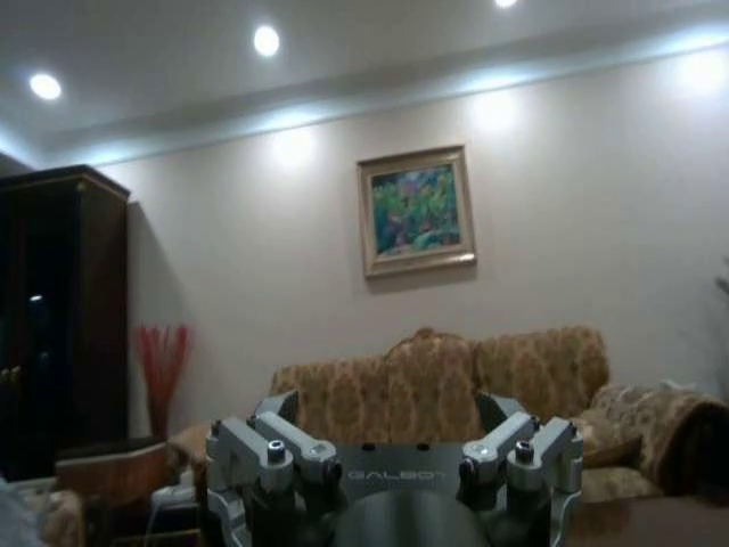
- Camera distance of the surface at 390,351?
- 2.49 m.
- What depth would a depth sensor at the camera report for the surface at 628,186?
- 2.48 m.
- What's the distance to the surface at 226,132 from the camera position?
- 2.81 m.
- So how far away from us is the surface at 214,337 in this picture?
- 2.59 m.
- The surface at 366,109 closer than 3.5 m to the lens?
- Yep.
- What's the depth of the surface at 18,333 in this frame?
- 2.30 m.
